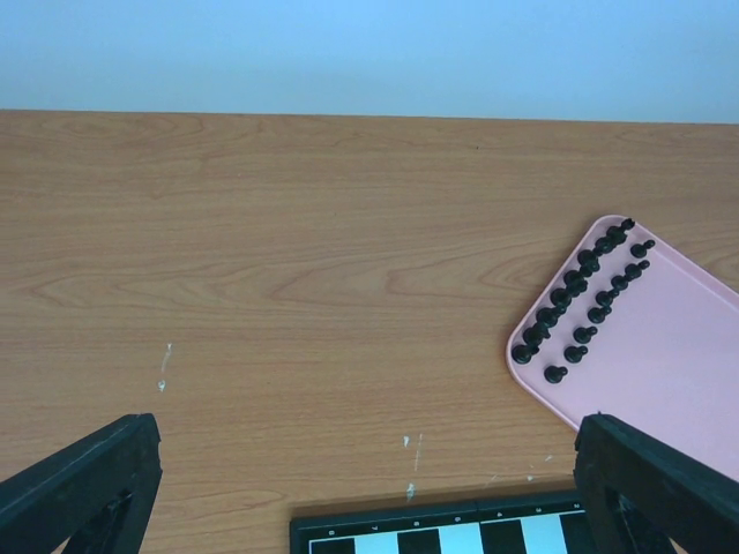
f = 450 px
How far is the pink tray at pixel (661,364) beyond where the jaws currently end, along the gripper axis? 0.274 m
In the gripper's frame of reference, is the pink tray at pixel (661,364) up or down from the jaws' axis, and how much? down by 0.175 m
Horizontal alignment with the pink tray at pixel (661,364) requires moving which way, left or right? right
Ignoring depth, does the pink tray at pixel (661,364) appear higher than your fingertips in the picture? yes
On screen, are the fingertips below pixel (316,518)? no
